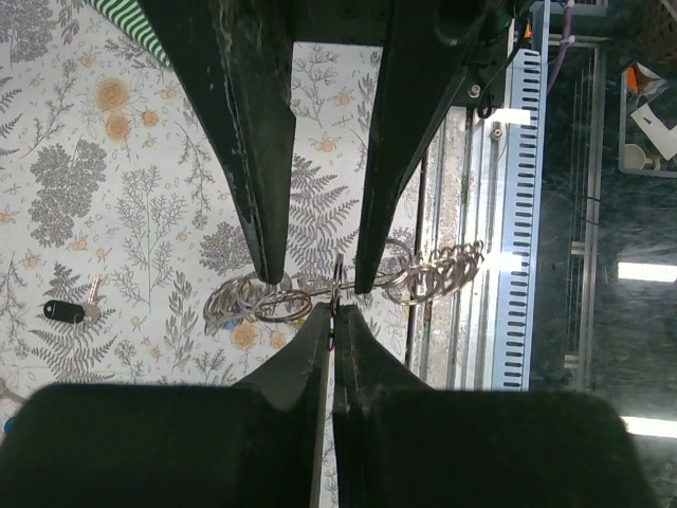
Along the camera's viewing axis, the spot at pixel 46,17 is 487mm out.
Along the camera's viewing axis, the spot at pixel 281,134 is 120mm out.
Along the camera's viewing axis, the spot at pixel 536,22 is 479mm out.
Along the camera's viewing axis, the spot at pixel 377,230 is 107mm out.
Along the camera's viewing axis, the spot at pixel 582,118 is 463mm out.
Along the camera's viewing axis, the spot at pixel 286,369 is 84mm out.
